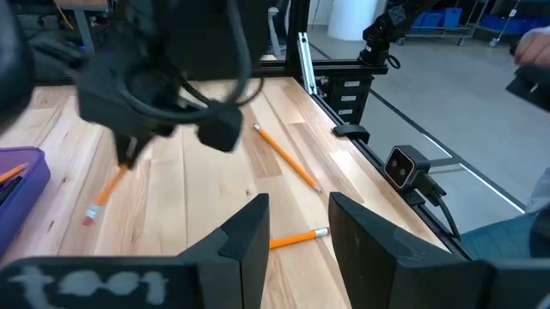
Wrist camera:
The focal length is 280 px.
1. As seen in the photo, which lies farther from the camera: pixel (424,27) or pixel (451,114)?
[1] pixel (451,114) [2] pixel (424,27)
2
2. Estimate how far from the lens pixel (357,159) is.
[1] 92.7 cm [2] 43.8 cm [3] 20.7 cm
2
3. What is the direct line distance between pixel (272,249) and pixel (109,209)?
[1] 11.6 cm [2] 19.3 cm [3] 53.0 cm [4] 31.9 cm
2
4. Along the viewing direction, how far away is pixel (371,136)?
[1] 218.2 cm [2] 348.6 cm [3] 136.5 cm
1
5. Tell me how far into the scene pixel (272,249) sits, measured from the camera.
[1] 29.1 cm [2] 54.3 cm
1
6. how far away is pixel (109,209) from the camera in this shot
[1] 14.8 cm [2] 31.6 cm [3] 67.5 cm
2
